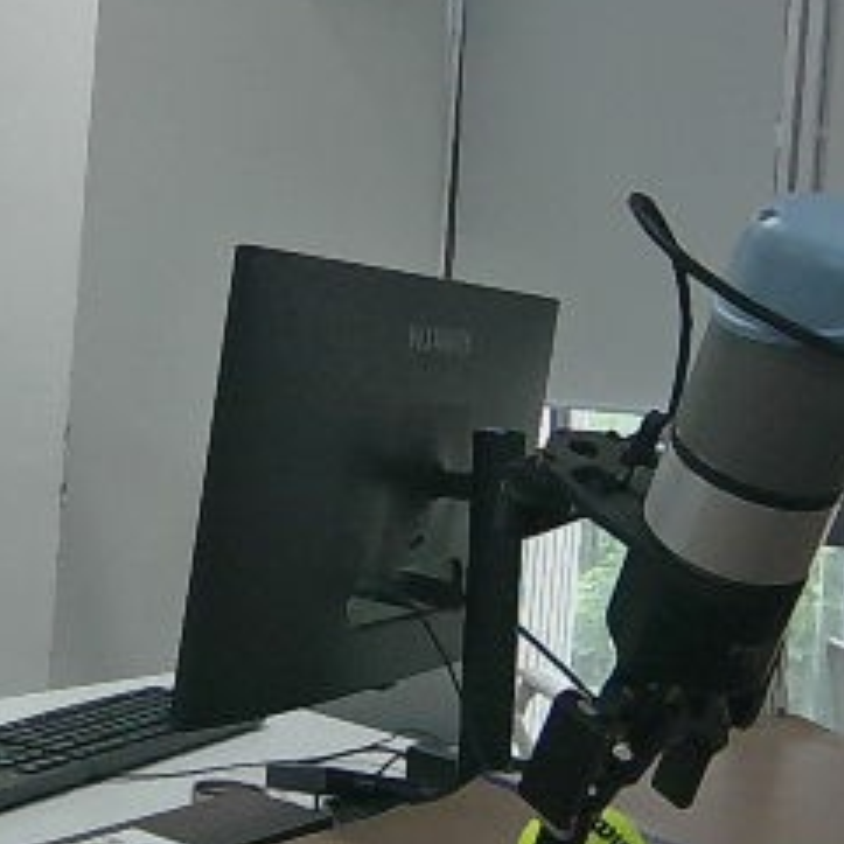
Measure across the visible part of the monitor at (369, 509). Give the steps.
Physical span ≈ 31.4 cm
Opposite edges: (344, 694), (403, 275)
Span in pixels = √((403 − 344)² + (694 − 275)²) = 423 px
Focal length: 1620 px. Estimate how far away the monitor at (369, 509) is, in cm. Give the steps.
Depth = focal length × physical span / span in pixels = 1620 × 31.4 / 423 = 120.3 cm
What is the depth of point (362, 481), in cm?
118.3
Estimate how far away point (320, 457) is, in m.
1.13
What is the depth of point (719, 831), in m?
1.02
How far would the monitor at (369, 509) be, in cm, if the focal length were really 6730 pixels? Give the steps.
Depth = focal length × physical span / span in pixels = 6730 × 31.4 / 423 = 499.6 cm
